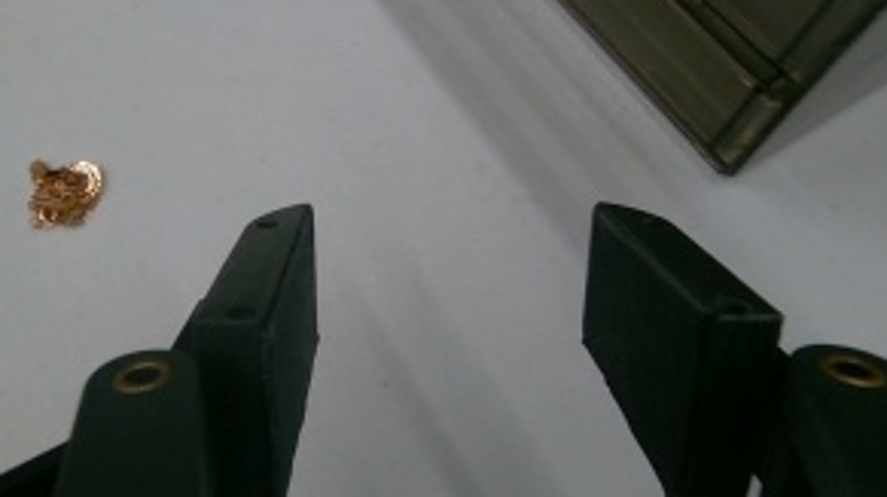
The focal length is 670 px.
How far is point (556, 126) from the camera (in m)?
0.188
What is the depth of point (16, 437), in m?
0.156
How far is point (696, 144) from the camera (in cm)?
18.1
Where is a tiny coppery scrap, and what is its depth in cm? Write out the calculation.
Location: (65, 184)
Edge pixels: (35, 193), (99, 197)
Apparent span = √((99 - 35)² + (197 - 193)²) = 64 px
Physical span ≈ 1.8 cm
Distance from the camera = focal length · physical span / apparent span = 670 · 1.8 / 64 = 18.8 cm
